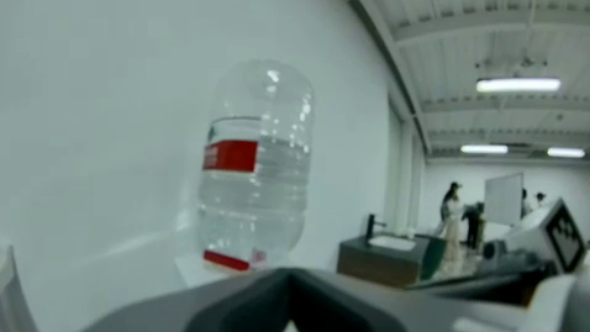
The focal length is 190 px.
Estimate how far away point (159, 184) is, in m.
0.424
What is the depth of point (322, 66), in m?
0.917
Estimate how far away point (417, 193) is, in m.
3.541
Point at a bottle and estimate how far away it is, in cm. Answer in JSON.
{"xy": [257, 151], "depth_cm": 30.9}
